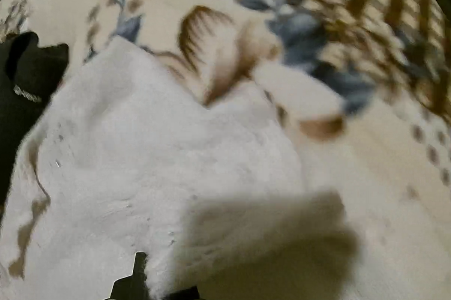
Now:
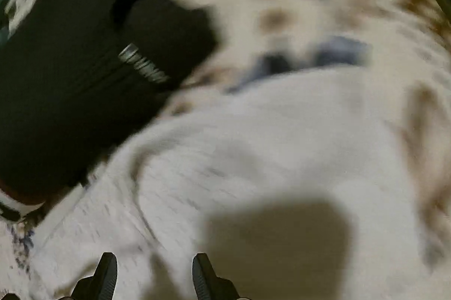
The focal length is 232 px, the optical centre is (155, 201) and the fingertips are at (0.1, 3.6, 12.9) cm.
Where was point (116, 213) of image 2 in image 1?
[24, 186]
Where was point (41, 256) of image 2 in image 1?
[0, 248]
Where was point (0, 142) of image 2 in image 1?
out of view
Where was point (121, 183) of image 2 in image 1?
[24, 167]
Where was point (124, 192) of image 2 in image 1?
[26, 171]
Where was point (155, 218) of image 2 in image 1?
[46, 183]
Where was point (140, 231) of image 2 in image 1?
[38, 194]
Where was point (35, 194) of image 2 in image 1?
out of view
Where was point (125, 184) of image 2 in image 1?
[26, 166]
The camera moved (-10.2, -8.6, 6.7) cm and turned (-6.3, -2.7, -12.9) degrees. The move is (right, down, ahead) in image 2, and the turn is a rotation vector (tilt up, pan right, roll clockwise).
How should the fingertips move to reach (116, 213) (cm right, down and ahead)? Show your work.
Match in image 1: (24, 186)
Lens distortion: too large to triangulate
Depth by eye ≈ 17.8 cm
Right of the camera = (x - centre x) * depth / focal length = (116 - 155) * 17.8 / 232 = -3.0 cm
Down from the camera = (y - centre y) * depth / focal length = (213 - 201) * 17.8 / 232 = 0.9 cm
From the fingertips = (right, down, depth) - fingertips = (-3.0, 0.9, 17.8) - (0.1, 3.6, 12.9) = (-3.1, -2.7, 4.9) cm
Between the fingers? no
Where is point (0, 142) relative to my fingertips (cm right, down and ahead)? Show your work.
Match in image 1: out of view, so can't triangulate
Depth by eye ≈ 21.3 cm
Right of the camera ≈ -17.5 cm
Down from the camera ≈ -6.7 cm
From the fingertips = (right, down, depth) - fingertips = (-17.5, -6.7, 21.3) - (0.1, 3.6, 12.9) = (-17.6, -10.3, 8.4) cm
Between the fingers? no
